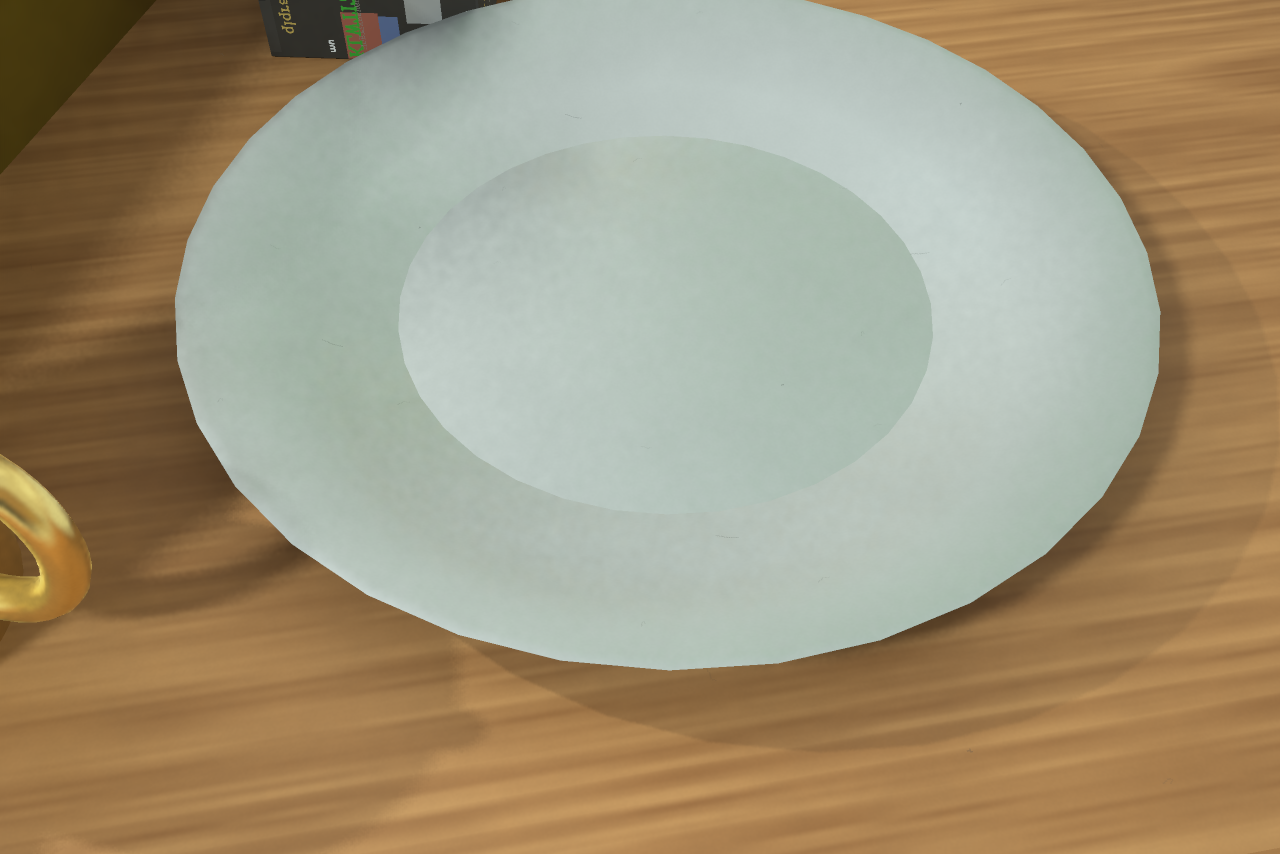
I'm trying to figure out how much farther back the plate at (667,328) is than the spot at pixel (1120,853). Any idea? 0.093 metres
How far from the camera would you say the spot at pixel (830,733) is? 0.293 metres
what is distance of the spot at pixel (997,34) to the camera 0.471 metres
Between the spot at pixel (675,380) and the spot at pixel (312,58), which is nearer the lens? the spot at pixel (675,380)
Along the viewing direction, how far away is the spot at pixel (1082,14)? 0.480 metres
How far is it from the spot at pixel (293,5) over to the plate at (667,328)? 0.184 metres
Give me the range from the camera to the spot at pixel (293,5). 0.442 metres
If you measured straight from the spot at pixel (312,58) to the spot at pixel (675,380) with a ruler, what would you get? 0.198 metres
